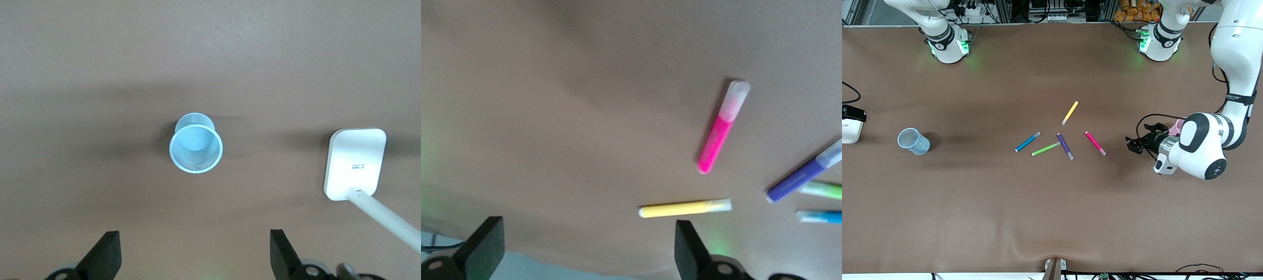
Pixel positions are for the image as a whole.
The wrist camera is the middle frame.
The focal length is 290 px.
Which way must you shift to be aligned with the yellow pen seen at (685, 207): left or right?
Confirmed: right.
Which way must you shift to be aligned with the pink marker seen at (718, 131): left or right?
Confirmed: right.
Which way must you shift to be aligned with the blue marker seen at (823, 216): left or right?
Confirmed: right.
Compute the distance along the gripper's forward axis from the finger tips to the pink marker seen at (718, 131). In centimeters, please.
10.5 centimeters in the pointing direction.
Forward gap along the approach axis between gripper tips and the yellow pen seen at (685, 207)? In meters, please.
Roughly 0.244 meters ahead of the tips.
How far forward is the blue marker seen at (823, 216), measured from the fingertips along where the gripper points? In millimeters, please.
Around 233 millimeters forward.
